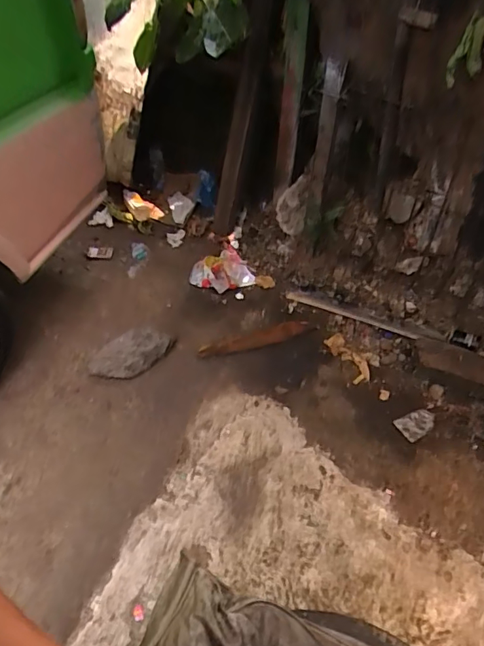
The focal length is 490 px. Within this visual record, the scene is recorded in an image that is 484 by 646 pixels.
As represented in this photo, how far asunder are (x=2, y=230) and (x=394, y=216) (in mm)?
1196

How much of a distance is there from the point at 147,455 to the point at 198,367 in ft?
1.115

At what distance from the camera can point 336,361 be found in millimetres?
1624

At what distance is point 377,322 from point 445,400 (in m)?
0.332

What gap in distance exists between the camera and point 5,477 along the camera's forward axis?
1.354 m

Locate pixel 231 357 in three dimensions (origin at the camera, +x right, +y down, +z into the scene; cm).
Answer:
(-3.5, 11.6, 165.7)

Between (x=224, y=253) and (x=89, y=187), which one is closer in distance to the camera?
(x=89, y=187)

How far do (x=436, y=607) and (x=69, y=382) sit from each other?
1197 mm

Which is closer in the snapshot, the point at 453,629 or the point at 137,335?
the point at 453,629

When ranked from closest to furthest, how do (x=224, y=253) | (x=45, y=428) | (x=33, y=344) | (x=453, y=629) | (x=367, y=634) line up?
1. (x=367, y=634)
2. (x=453, y=629)
3. (x=45, y=428)
4. (x=33, y=344)
5. (x=224, y=253)

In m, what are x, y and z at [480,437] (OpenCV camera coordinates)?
(0.721, 0.346, 1.471)

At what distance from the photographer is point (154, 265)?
6.351 ft

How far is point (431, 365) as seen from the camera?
5.122ft

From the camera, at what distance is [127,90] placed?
1.904m

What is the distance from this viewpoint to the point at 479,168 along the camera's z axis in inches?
55.83

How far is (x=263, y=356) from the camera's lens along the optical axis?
1651 millimetres

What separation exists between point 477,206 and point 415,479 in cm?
83.0

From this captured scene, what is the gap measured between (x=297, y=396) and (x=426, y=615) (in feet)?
2.237

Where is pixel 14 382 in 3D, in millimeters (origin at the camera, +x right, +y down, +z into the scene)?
(-692, 181, 1516)

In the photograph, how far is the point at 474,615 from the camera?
119.0cm

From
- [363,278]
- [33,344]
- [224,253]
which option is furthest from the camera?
[224,253]

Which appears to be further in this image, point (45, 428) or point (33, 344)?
point (33, 344)

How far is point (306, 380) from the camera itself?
1602mm
